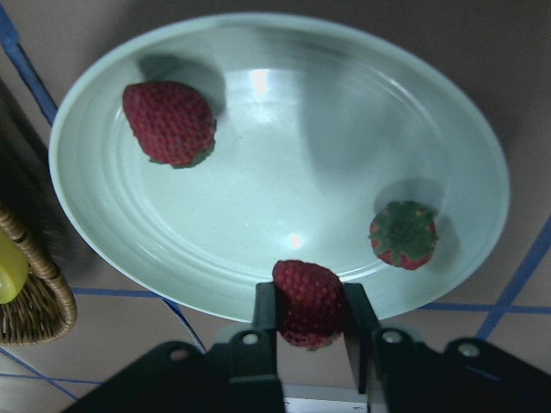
Point 244,237 is how far from the camera? (in cm) Roughly is fine. Say it as you would aloud. Twenty-two centimetres
In three-dimensional space, how far apart are point 100,260 and point 64,393? (in cm) Roughly is fine. Say it as you would aloud. Thirty-eight centimetres
How much larger is the depth of point 62,327 than that of point 5,146? (in cm) Roughly is fine. Say it as you would aloud. Six centimetres
how far away is point 100,260 from the camera in this shot
(in cm) Roughly is fine. Say it as you would aloud. Twenty-seven centimetres
Tell me the distance from the viewpoint to point 64,393. (in cm) Roughly is fine. Say it as you would aloud. Fifty-three centimetres
